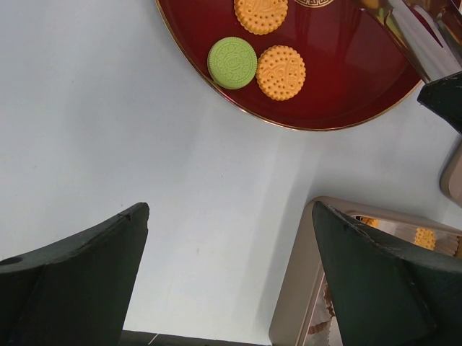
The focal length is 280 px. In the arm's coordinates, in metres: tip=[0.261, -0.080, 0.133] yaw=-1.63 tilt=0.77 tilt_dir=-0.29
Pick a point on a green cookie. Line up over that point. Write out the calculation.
Green cookie: pixel (232, 61)
Spot straight below the gripper: (202, 176)
Offset right in the image ≈ 0.026 m
Offset up in the image ≈ 0.104 m
Image right, in the arm's axes = (cos(yaw), sin(yaw)) = (cos(-1.63), sin(-1.63)) = (-0.059, -0.998)
Image up, in the arm's axes = (-sin(yaw), cos(yaw)) = (0.998, -0.059)
Move = offset right * image right + offset up * image up = 0.026 * (-0.059, -0.998) + 0.104 * (0.998, -0.059) = (0.102, -0.032) m
Goal = tip + move = (0.261, -0.080) + (0.102, -0.032) = (0.363, -0.112) m
Length of the move = sqrt(0.102^2 + (-0.032)^2) = 0.107 m
Lined up to begin with (within 0.02 m)? 0.107 >= 0.02, so no
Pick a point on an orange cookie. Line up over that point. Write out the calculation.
Orange cookie: pixel (281, 72)
Spot straight below the gripper: (202, 176)
Offset right in the image ≈ 0.071 m
Offset up in the image ≈ 0.096 m
Image right, in the arm's axes = (cos(yaw), sin(yaw)) = (cos(-1.63), sin(-1.63)) = (-0.059, -0.998)
Image up, in the arm's axes = (-sin(yaw), cos(yaw)) = (0.998, -0.059)
Move = offset right * image right + offset up * image up = 0.071 * (-0.059, -0.998) + 0.096 * (0.998, -0.059) = (0.092, -0.077) m
Goal = tip + move = (0.261, -0.080) + (0.092, -0.077) = (0.353, -0.157) m
Length of the move = sqrt(0.092^2 + (-0.077)^2) = 0.120 m
Lined up to begin with (within 0.02 m)? 0.120 >= 0.02, so no
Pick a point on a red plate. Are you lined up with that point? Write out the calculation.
Red plate: pixel (358, 73)
Spot straight below the gripper: (202, 176)
Offset right in the image ≈ 0.158 m
Offset up in the image ≈ 0.102 m
Image right, in the arm's axes = (cos(yaw), sin(yaw)) = (cos(-1.63), sin(-1.63)) = (-0.059, -0.998)
Image up, in the arm's axes = (-sin(yaw), cos(yaw)) = (0.998, -0.059)
Move = offset right * image right + offset up * image up = 0.158 * (-0.059, -0.998) + 0.102 * (0.998, -0.059) = (0.092, -0.164) m
Goal = tip + move = (0.261, -0.080) + (0.092, -0.164) = (0.353, -0.244) m
Length of the move = sqrt(0.092^2 + (-0.164)^2) = 0.188 m
Lined up (within 0.02 m)? 0.188 >= 0.02, so no
